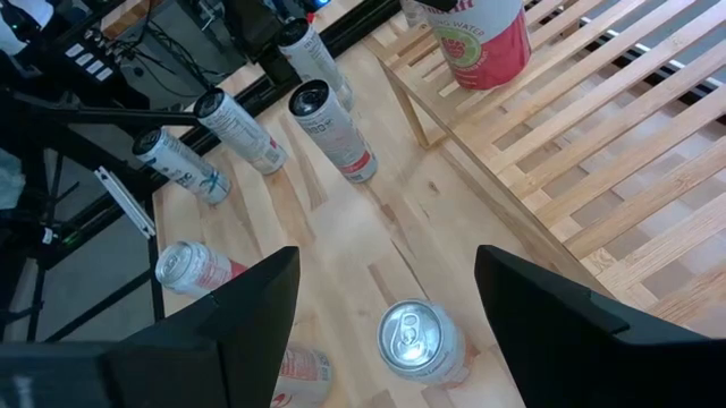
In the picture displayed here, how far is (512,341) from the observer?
0.088 m

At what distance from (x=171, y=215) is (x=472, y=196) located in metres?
0.542

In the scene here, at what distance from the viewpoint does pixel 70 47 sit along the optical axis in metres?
1.515

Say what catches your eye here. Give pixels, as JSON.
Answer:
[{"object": "sparkling water can", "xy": [482, 41]}]

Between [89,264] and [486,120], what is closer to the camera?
[486,120]

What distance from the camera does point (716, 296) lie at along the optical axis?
0.190 meters

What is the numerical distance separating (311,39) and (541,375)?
0.514 metres

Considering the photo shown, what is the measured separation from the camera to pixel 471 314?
392mm

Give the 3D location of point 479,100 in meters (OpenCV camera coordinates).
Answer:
(0.100, -0.086, 0.310)

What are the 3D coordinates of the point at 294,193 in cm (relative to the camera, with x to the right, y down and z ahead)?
(-10.5, -1.4, 58.2)

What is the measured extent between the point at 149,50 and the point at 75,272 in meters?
1.476

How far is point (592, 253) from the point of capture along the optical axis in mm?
222

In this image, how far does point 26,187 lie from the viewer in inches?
105.14

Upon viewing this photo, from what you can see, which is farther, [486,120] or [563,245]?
[486,120]

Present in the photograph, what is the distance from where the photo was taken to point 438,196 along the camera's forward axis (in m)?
0.476

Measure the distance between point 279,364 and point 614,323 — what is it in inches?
2.77

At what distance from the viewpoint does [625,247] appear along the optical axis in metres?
0.358
